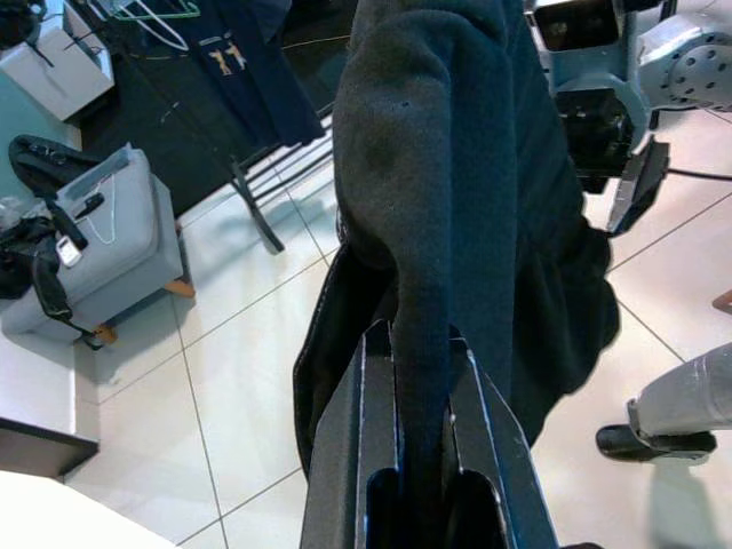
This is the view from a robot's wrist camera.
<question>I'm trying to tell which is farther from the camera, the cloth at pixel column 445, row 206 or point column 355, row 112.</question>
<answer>point column 355, row 112</answer>
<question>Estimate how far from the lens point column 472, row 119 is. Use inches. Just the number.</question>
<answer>4.7</answer>
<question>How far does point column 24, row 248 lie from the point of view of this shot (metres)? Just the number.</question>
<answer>1.166</answer>
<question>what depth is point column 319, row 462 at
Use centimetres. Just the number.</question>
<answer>6.9</answer>
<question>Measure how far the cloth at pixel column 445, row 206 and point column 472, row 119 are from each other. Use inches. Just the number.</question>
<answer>1.6</answer>
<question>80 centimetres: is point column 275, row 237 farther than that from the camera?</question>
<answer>Yep.</answer>
